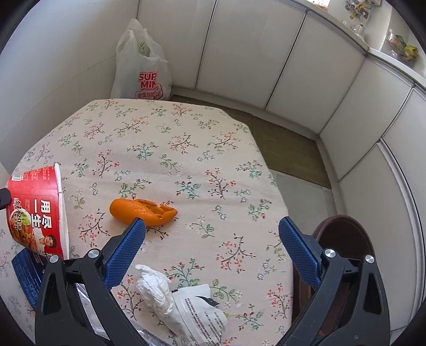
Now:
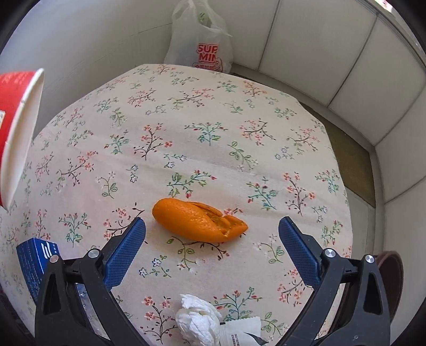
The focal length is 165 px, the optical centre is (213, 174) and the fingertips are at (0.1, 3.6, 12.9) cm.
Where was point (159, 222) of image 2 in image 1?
[115, 218]
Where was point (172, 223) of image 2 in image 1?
[123, 215]
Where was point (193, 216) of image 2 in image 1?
[135, 207]
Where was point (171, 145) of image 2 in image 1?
[119, 164]
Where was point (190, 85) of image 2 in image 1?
[130, 116]
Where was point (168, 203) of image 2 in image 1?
[119, 202]
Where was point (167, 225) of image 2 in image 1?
[120, 218]
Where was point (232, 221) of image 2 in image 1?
[165, 209]
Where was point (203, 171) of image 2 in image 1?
[142, 179]
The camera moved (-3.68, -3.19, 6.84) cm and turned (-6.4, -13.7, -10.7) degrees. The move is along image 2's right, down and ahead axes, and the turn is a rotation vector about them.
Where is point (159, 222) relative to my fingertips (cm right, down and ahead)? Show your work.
Match in image 1: (115, 218)
Lens distortion: large, but it has little effect on this depth
With the camera's turn undone = (115, 218) rotated by (6.4, 13.7, 10.7) degrees = (160, 182)
Shift in y = 182 - 222 = -40 px
Pixels from centre = 182 - 174 = 8 px
Depth = (focal length * move down - pixels from centre * move ahead) / shift = (165 * (-3.19) - 8 * 6.84) / (-40) = (-526.35 - 54.72) / (-40) = -581.07 / (-40) = 14.5 cm
Right of the camera: about -5.1 cm
Down from the camera: about 4.6 cm
Offset = (right, down, depth) - fingertips = (-5.1, 4.6, 14.5) - (0.1, 3.6, 12.9) = (-5.2, 1.0, 1.6) cm
Between the fingers? no
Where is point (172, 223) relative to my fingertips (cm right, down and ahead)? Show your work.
Match in image 1: (123, 215)
Lens distortion: large, but it has little effect on this depth
With the camera's turn undone = (123, 215) rotated by (6.4, 13.7, 10.7) degrees = (166, 181)
Shift in y = 181 - 223 = -42 px
Pixels from centre = 181 - 174 = 7 px
Depth = (focal length * move down - pixels from centre * move ahead) / shift = (165 * (-3.19) - 7 * 6.84) / (-42) = (-526.35 - 47.88) / (-42) = -574.23 / (-42) = 13.7 cm
Right of the camera: about -3.6 cm
Down from the camera: about 4.3 cm
Offset = (right, down, depth) - fingertips = (-3.6, 4.3, 13.7) - (0.1, 3.6, 12.9) = (-3.7, 0.7, 0.8) cm
Between the fingers? maybe
